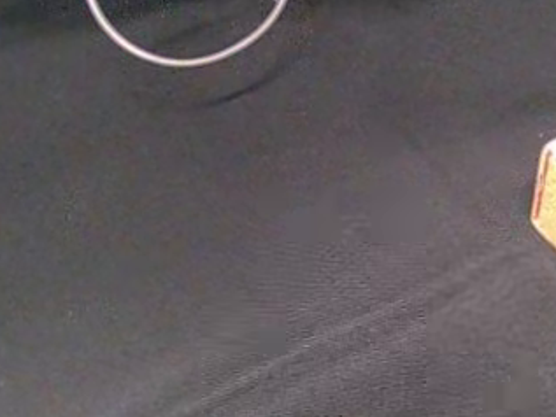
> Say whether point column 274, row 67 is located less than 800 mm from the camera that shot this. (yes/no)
Yes.
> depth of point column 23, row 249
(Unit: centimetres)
27.5 cm.
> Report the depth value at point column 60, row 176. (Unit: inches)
11.7 in.
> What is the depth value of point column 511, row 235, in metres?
0.243 m.
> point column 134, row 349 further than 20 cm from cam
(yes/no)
Yes.
